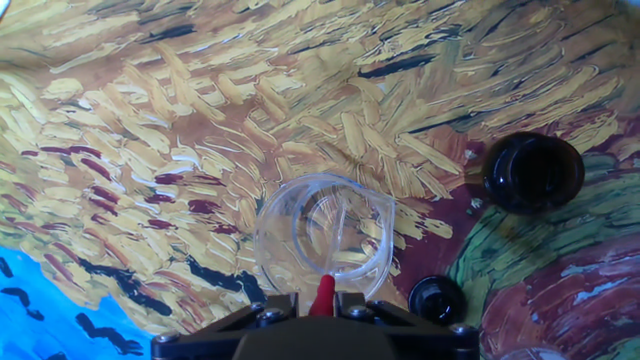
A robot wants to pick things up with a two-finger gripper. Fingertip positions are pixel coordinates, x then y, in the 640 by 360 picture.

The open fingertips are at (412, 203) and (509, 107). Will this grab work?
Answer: No

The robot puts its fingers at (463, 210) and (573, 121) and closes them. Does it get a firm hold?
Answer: Yes

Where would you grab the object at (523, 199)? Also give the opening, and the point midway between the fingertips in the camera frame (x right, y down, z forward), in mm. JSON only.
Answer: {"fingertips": [[520, 117], [526, 232]], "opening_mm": 74, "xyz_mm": [129, 0, 292]}

